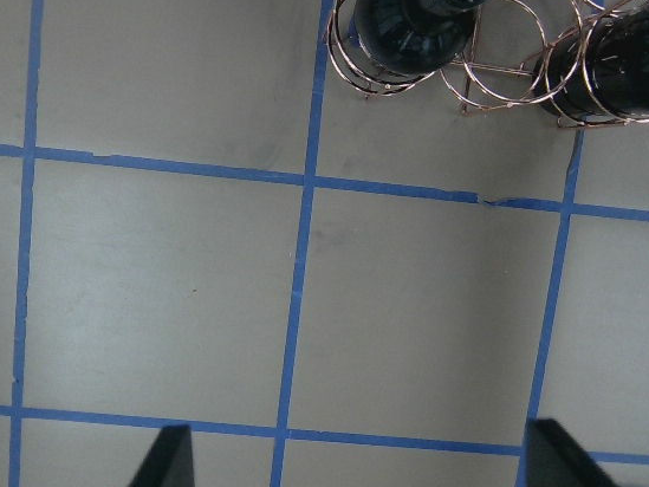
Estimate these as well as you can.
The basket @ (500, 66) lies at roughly 475 millimetres from the camera.
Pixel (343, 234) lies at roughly 492 millimetres from the camera.
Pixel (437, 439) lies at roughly 528 millimetres from the camera.
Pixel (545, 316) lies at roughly 515 millimetres from the camera.
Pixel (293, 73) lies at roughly 468 millimetres from the camera.
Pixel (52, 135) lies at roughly 466 millimetres from the camera.
